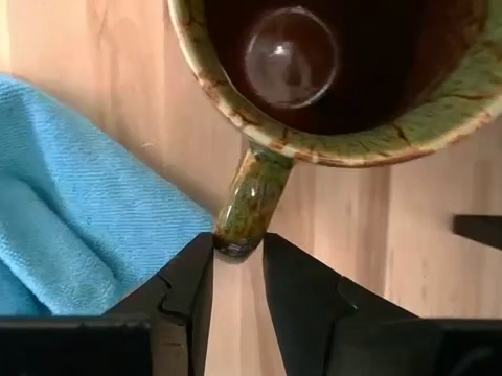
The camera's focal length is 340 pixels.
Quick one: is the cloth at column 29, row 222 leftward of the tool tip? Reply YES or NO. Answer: YES
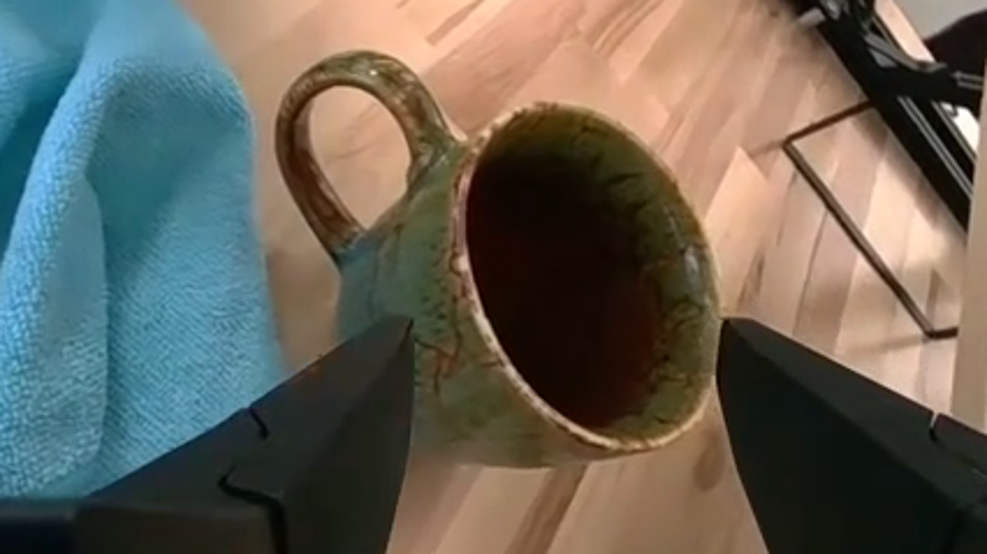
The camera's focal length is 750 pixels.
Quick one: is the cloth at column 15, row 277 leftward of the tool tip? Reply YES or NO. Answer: YES
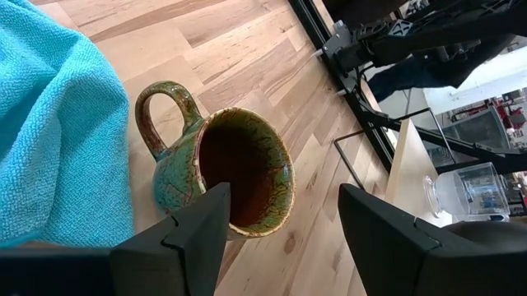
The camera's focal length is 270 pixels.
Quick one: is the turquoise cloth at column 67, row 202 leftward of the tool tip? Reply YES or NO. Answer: YES
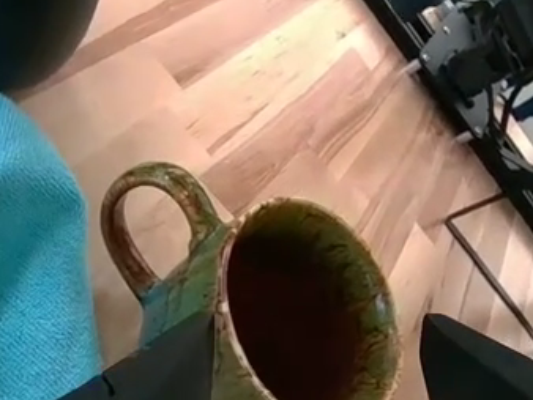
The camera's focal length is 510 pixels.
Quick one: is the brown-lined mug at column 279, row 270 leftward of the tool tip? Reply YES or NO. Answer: YES
